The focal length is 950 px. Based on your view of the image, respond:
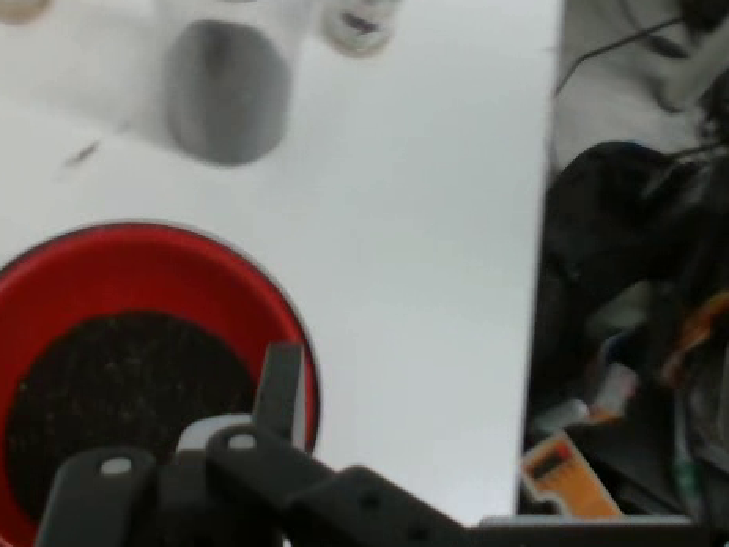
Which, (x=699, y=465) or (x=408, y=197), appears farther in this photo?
(x=699, y=465)

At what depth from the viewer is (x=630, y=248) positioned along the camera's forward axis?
0.876 meters

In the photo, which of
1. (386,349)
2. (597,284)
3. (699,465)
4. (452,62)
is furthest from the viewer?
(597,284)

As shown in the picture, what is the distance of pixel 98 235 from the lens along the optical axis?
1.346 ft

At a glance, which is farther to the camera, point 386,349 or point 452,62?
point 452,62

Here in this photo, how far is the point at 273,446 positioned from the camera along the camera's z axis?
138 millimetres

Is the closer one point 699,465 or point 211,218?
point 211,218

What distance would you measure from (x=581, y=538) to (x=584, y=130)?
3.543 ft

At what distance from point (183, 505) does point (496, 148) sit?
41.4 cm

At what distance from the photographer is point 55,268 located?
0.410 m

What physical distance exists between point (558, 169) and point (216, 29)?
811mm

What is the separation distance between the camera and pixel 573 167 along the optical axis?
3.183 ft

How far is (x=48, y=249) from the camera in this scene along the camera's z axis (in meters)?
0.405

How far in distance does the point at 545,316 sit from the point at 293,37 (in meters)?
0.560

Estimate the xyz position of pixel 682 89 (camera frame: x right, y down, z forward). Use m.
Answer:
(0.373, -0.217, 1.124)

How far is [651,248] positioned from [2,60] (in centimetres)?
58.0

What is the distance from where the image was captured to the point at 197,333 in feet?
1.465

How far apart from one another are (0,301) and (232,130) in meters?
0.130

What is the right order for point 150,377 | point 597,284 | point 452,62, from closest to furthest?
point 150,377, point 452,62, point 597,284

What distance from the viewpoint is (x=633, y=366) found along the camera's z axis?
79.6 centimetres

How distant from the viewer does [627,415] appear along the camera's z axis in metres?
0.826

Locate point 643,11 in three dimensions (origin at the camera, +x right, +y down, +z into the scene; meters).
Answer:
(0.350, -0.330, 1.205)

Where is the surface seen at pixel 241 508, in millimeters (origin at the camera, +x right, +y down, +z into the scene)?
(-17, 33, 133)
